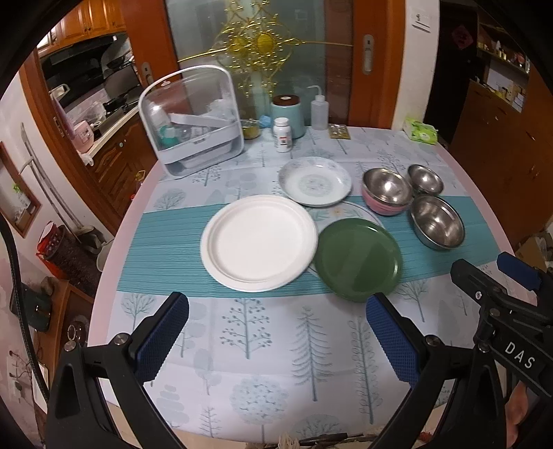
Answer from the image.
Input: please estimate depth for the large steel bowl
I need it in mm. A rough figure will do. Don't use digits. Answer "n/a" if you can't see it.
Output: Three hundred ninety-seven millimetres
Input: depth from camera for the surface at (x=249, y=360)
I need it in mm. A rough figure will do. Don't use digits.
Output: Two hundred ninety millimetres
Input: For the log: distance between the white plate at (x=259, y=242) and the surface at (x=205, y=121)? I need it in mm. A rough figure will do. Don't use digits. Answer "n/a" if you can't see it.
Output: Three hundred fifty-three millimetres
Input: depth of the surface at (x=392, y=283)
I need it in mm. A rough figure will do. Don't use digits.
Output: Three hundred thirty-one millimetres
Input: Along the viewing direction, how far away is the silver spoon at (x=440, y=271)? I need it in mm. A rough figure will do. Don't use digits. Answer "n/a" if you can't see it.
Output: n/a
